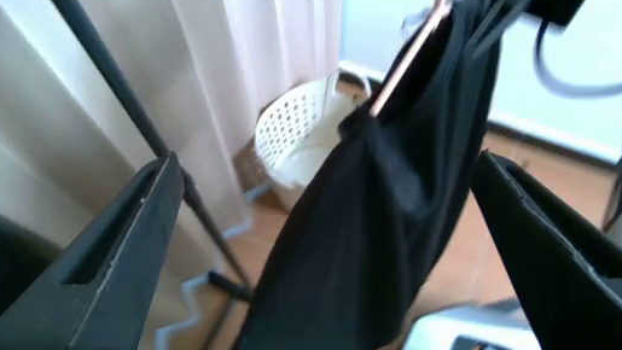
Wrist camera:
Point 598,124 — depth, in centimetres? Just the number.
135.1
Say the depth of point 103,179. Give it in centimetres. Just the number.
72.7
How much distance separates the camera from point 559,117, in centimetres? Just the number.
140.0
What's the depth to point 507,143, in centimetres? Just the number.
156.6
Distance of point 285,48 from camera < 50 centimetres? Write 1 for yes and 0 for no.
0
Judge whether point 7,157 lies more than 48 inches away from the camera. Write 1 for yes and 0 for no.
0
